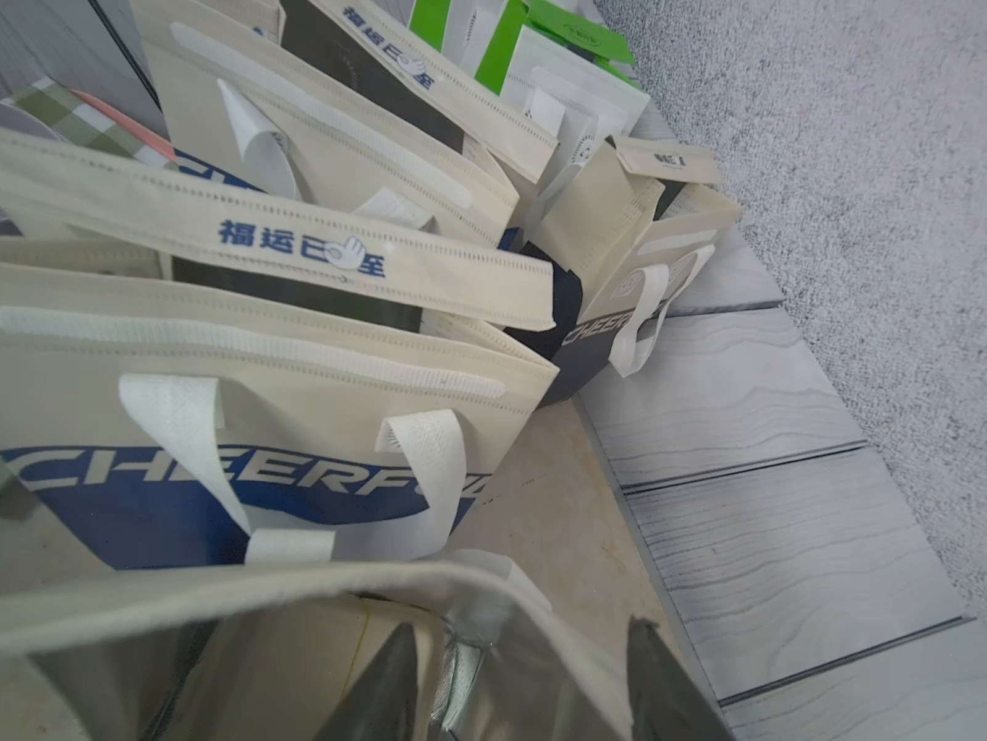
Right now, the white handle at (630,352) is 26cm from the gripper tips.
